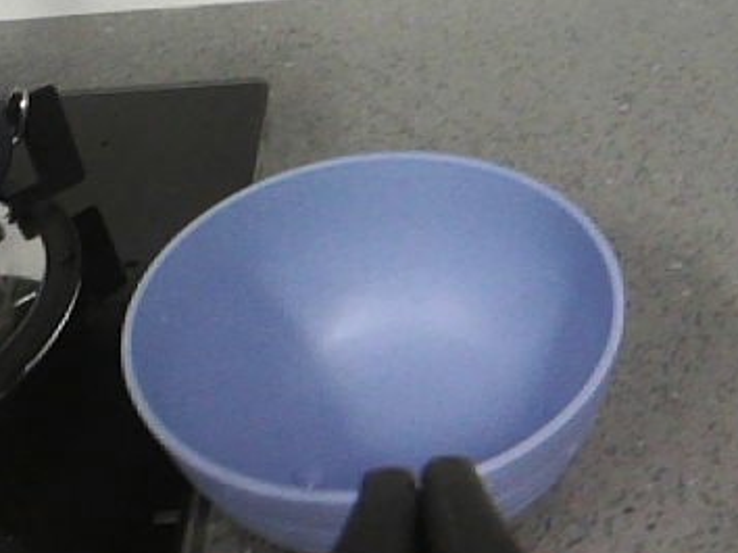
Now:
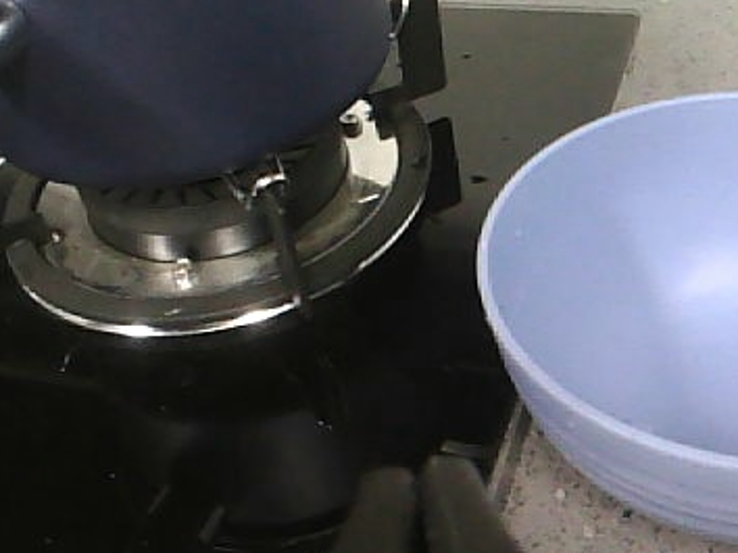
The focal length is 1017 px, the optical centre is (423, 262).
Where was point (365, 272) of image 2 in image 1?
[31, 375]
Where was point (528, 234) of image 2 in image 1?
[175, 319]
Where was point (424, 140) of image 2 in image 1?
[70, 235]
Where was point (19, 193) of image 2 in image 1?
out of view
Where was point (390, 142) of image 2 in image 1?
[36, 241]
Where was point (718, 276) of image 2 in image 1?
[362, 319]
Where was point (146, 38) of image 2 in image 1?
out of view
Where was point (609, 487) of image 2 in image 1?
[280, 540]
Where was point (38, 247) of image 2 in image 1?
out of view
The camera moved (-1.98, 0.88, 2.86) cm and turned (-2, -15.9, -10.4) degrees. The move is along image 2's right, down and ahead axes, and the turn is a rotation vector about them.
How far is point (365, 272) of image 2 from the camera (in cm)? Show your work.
Match in image 1: (31, 375)
Lens distortion: small
Corrected for the turn = (31, 375) rotated by (2, 15.9, 10.4) degrees = (320, 290)
Parallax in x = 320 - 365 = -45 px
Pixels from centre = 320 - 423 = -103 px
Depth = (focal length * move right - pixels from centre * move ahead) / parallax = (1017 * (-1.98) - (-103) * 2.86) / (-45) = (-2013.66 - (-294.58)) / (-45) = -1719.08 / (-45) = 38.2 cm
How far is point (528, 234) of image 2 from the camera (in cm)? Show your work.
Match in image 1: (175, 319)
Lens distortion: small
Corrected for the turn = (175, 319) rotated by (2, 15.9, 10.4) degrees = (458, 263)
Parallax in x = 458 - 528 = -70 px
Pixels from centre = 458 - 423 = 35 px
Depth = (focal length * move right - pixels from centre * move ahead) / parallax = (1017 * (-1.98) - 35 * 2.86) / (-70) = (-2013.66 - 100.1) / (-70) = -2113.76 / (-70) = 30.2 cm
